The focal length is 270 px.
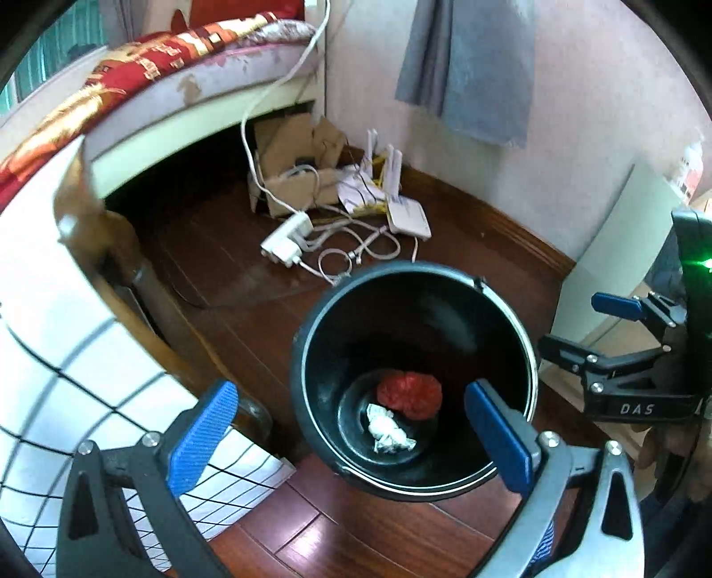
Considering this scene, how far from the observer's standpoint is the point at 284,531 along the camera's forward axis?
312 millimetres

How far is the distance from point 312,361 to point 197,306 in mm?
428

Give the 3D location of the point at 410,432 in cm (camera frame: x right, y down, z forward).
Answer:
(9.5, 19.8, 37.6)

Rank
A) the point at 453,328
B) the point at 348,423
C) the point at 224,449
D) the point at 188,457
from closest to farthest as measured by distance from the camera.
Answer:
the point at 188,457 < the point at 224,449 < the point at 453,328 < the point at 348,423

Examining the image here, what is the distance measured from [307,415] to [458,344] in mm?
230

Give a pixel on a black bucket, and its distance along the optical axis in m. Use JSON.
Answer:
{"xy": [503, 320], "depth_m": 0.264}

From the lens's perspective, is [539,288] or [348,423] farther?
[539,288]

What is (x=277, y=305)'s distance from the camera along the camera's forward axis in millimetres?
558

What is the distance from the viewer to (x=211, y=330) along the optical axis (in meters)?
0.520

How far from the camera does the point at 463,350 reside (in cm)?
33.9

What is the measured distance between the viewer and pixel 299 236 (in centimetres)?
61.9

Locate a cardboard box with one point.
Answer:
(294, 174)

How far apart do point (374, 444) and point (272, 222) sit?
604 mm

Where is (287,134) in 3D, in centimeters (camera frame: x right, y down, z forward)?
(-19.7, -55.1, 75.0)

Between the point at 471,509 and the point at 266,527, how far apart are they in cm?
34.4

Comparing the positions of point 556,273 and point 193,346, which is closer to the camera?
point 193,346

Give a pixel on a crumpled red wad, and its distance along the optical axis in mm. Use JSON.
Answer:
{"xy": [412, 394], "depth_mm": 396}

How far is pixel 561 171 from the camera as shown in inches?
17.77

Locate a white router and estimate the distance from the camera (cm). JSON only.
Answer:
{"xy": [410, 218], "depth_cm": 66.9}

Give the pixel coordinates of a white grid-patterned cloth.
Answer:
(67, 400)

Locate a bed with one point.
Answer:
[134,89]

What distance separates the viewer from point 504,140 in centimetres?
38.2

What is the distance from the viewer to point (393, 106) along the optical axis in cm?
64.4
